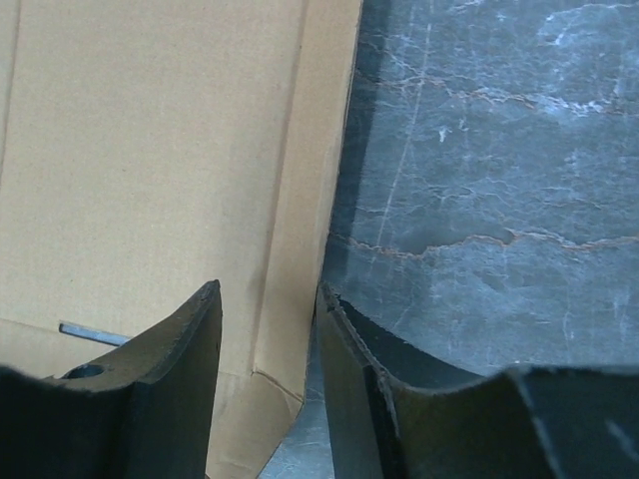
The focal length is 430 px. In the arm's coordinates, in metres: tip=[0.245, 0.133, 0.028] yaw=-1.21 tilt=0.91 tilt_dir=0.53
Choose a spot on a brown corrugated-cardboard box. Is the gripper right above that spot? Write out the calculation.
Brown corrugated-cardboard box: at (99, 139)
Spot straight below the gripper: (278, 284)
Gap right in the picture ≈ -0.076 m
Gap up in the picture ≈ 0.061 m
Picture right, in the arm's axes = (cos(yaw), sin(yaw)) = (cos(-1.21), sin(-1.21)) = (0.353, -0.936)
Picture up, in the arm's axes = (-sin(yaw), cos(yaw)) = (0.936, 0.353)
Move = gap right * picture right + gap up * picture up = -0.076 * (0.353, -0.936) + 0.061 * (0.936, 0.353) = (0.030, 0.093) m
New position = tip + move = (0.245, 0.133) + (0.030, 0.093) = (0.275, 0.226) m
Length of the move = sqrt(0.030^2 + 0.093^2) = 0.098 m
Lined up (within 0.02 m)? 0.098 >= 0.02, so no
